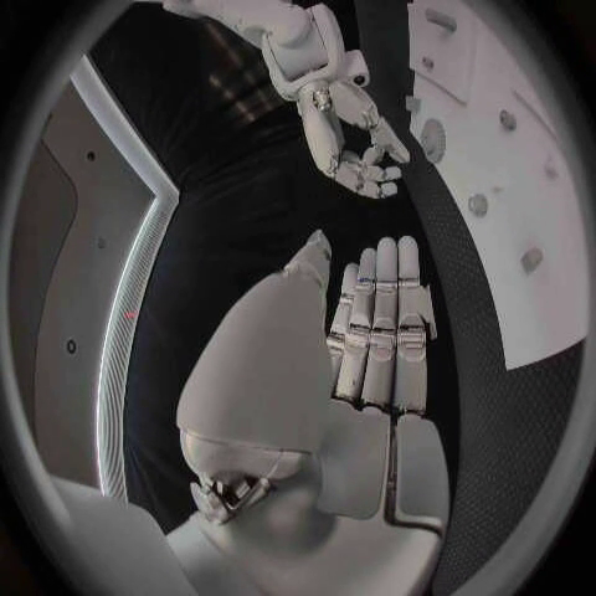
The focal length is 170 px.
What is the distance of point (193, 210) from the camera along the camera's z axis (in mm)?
1274

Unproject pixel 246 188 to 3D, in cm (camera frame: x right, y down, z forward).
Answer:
(-40.7, -66.7, 112.2)

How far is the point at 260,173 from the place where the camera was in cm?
113.0

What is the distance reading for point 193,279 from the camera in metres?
1.018

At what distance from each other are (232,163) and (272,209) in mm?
804

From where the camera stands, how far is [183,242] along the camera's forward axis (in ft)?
3.867

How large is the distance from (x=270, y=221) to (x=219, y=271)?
39.5cm

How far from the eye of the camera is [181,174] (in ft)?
4.146

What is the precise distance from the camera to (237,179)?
1192mm

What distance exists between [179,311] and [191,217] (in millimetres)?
705

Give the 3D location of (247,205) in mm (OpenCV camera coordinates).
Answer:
(-365, -517, 1059)

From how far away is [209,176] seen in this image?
4.495 ft

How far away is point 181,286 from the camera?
104.0cm

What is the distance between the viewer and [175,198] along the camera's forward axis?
1.323 metres

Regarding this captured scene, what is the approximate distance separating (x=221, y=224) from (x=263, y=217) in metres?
0.356

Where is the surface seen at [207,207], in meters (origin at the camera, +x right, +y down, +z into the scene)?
(-0.775, -0.612, 1.204)
